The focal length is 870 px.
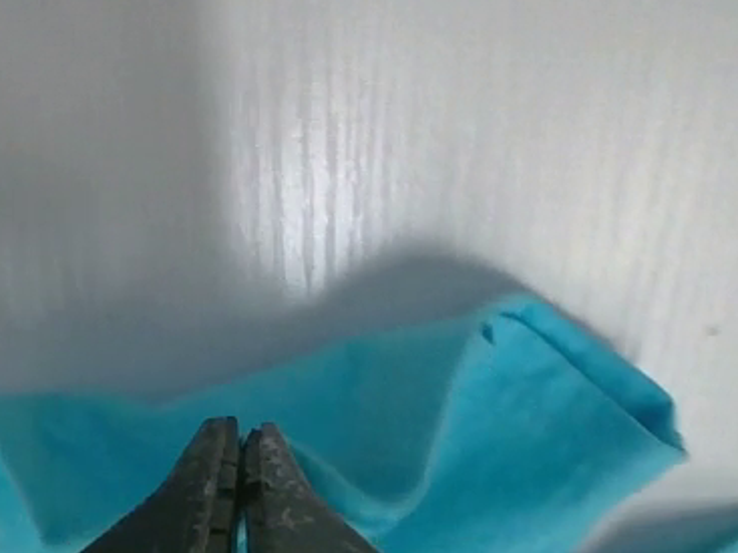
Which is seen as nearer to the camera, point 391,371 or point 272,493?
point 272,493

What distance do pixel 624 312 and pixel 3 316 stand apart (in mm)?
142

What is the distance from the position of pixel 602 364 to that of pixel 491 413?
0.027 meters

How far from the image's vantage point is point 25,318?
181mm

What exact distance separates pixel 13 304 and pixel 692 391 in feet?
0.537

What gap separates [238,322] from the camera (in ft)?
0.628

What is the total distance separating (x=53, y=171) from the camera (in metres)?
0.172

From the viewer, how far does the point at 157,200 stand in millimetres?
179

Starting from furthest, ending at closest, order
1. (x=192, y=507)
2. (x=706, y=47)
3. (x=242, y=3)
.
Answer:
(x=706, y=47)
(x=242, y=3)
(x=192, y=507)

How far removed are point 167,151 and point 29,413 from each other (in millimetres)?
66

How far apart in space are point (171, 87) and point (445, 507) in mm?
111

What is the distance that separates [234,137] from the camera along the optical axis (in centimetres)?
17.8

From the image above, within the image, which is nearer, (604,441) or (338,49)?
(338,49)

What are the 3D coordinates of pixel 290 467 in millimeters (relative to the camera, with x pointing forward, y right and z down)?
(117, -11, 26)

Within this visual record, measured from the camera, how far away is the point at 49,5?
0.530 feet

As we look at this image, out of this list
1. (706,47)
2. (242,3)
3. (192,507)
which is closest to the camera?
(192,507)

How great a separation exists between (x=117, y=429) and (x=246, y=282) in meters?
0.044

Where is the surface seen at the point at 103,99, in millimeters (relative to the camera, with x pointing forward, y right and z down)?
(169, -53, -35)

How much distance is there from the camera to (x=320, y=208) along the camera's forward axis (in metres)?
0.186

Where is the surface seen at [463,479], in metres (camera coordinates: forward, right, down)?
(0.200, 0.021, 0.047)

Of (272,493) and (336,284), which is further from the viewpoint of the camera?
(336,284)

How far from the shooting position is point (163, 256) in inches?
7.19

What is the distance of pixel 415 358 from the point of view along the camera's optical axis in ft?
0.640
